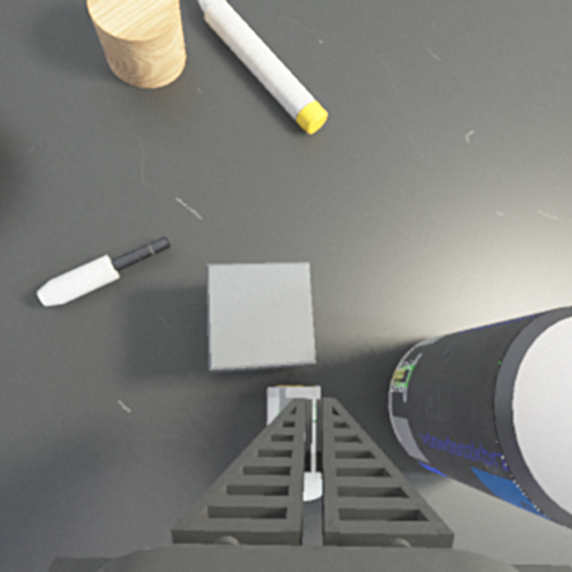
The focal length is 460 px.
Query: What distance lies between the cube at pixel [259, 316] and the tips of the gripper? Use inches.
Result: 2.3 in
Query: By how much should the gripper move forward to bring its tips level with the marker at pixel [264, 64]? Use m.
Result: 0.162 m
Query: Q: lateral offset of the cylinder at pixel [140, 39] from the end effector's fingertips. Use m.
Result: left by 0.086 m
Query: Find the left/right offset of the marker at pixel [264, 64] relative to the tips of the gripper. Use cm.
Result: left by 3.0 cm
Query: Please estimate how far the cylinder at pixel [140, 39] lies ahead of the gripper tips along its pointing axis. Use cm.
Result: 12.7 cm
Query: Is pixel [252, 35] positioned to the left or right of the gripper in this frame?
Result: left
